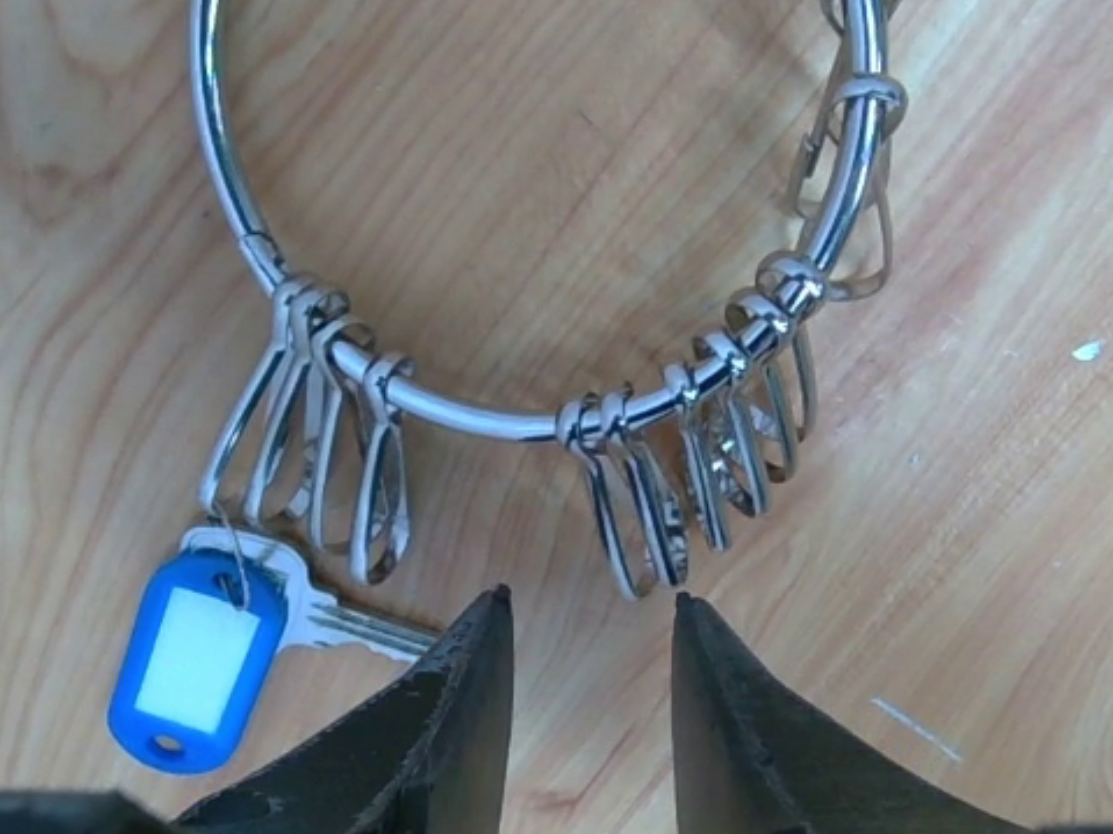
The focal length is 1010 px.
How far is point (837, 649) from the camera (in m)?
0.168
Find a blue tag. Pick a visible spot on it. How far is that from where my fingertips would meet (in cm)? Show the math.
Where the fingertips would meet: at (591, 615), depth ≈ 14.9 cm
Blue tag: at (203, 649), depth ≈ 16.1 cm
Ahead = object depth - fingertip depth = 16.1 - 14.9 = 1.2 cm
Right of the fingertips ≈ -6.3 cm
Down from the fingertips ≈ 0.7 cm
Total distance = √(ahead² + right² + down²) = √(1.2² + (-6.3)² + 0.7²) = 6.5 cm
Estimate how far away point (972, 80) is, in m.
0.127
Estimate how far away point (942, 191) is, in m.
0.134
